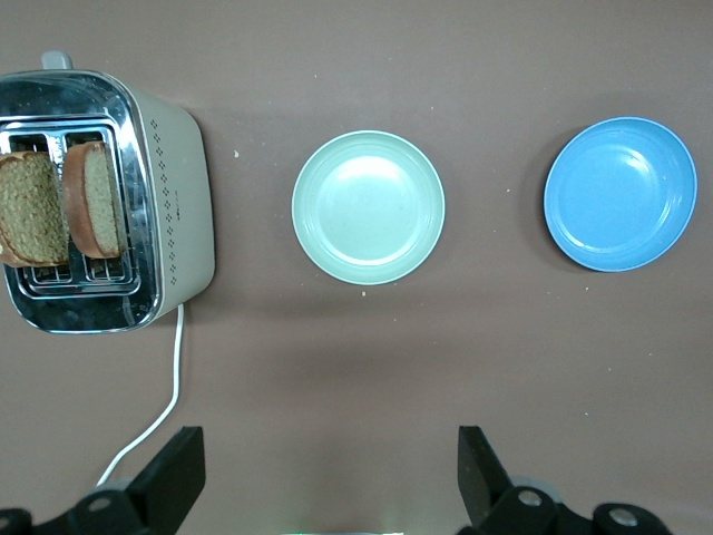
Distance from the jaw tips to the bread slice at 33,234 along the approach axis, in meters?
About 0.240 meters.

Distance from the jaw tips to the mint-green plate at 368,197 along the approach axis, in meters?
About 0.424 meters.

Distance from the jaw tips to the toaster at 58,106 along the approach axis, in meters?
About 0.239 meters.

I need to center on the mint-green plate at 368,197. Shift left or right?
For the mint-green plate at 368,197, it's right.

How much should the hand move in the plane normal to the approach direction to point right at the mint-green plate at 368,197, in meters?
The alignment correction needed for the mint-green plate at 368,197 in the gripper's own frame is 0.020 meters to the right and 0.125 meters up.

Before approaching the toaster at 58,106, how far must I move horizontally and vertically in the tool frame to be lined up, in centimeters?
The sideways and vertical offset from the gripper's axis to the toaster at 58,106 is 26.3 centimeters to the left and 19.2 centimeters up.

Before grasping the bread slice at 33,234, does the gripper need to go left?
Yep.

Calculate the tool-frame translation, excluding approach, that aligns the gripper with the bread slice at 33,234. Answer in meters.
To line the gripper up with the bread slice at 33,234 in its own frame, it should move 0.293 meters to the left and 0.076 meters up.

